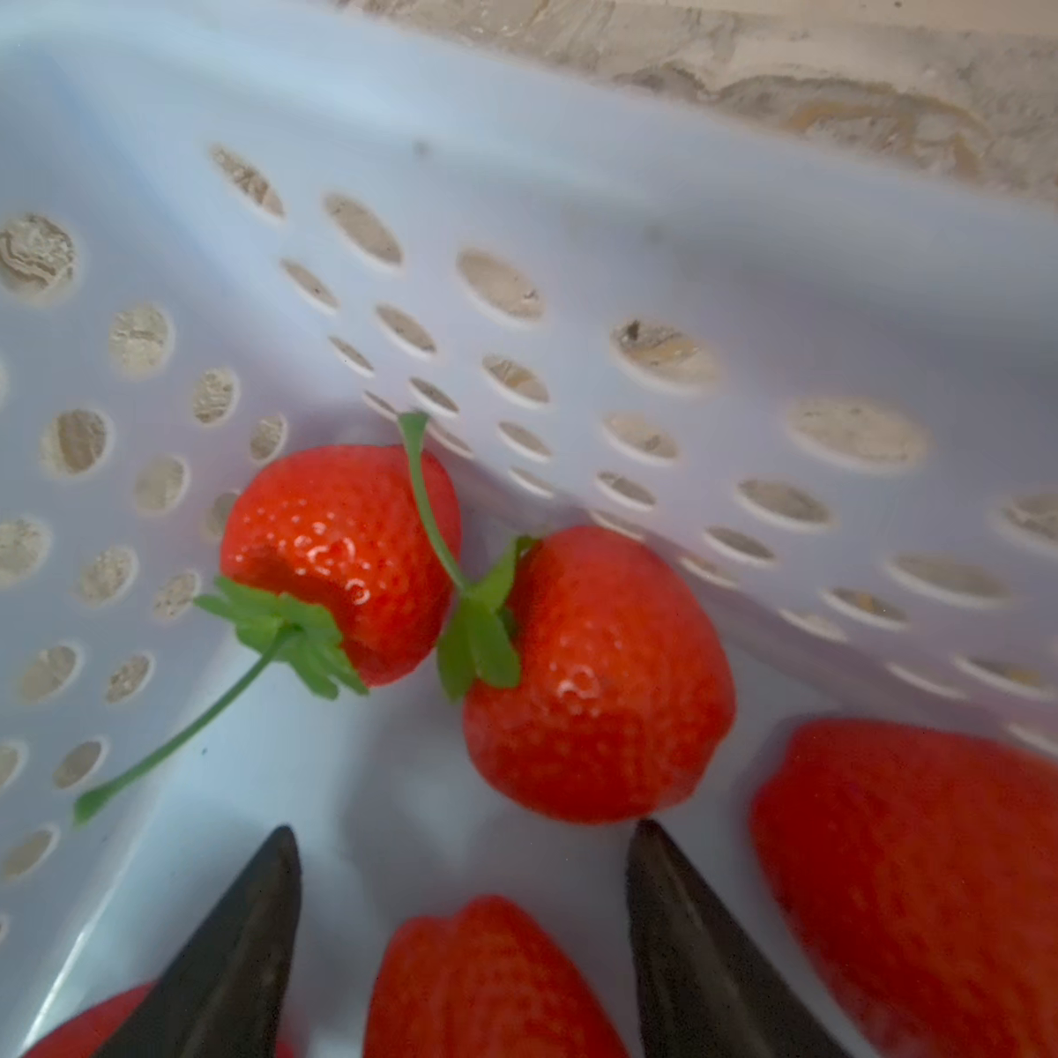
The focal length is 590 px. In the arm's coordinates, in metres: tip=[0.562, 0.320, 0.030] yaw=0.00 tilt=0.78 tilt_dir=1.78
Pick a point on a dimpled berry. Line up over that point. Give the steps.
Dimpled berry: pixel (480, 981)
Going straight down, the gripper lands at: (478, 854)
Offset right in the image ≈ 0.003 m
Offset up in the image ≈ -0.012 m
Image right, in the arm's axes = (cos(yaw), sin(yaw)) = (cos(0.00), sin(0.00)) = (1.000, 0.000)
Image up, in the arm's axes = (-sin(yaw), cos(yaw)) = (0.000, 1.000)
Move = offset right * image right + offset up * image up = 0.003 * (1.000, 0.000) + (-0.012) * (0.000, 1.000) = (0.003, -0.012) m
Target = tip + move = (0.562, 0.320) + (0.003, -0.012) = (0.565, 0.308) m
Distance to move = sqrt(0.003^2 + (-0.012)^2) = 0.012 m
Lined up already (within 0.02 m)? 0.012 < 0.02, so yes
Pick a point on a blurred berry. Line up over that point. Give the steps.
Blurred berry: pixel (957, 870)
Going straight down, the gripper lands at: (478, 854)
Offset right in the image ≈ 0.059 m
Offset up in the image ≈ 0.006 m (as if seen from straight overhead; perspective puts the point's pixel below the landing spot)
Image right, in the arm's axes = (cos(yaw), sin(yaw)) = (cos(0.00), sin(0.00)) = (1.000, 0.000)
Image up, in the arm's axes = (-sin(yaw), cos(yaw)) = (0.000, 1.000)
Move = offset right * image right + offset up * image up = 0.059 * (1.000, 0.000) + 0.006 * (0.000, 1.000) = (0.059, 0.006) m
Target = tip + move = (0.562, 0.320) + (0.059, 0.006) = (0.621, 0.326) m
Distance to move = sqrt(0.059^2 + 0.006^2) = 0.059 m
Lined up already (within 0.02 m)? 0.059 >= 0.02, so no
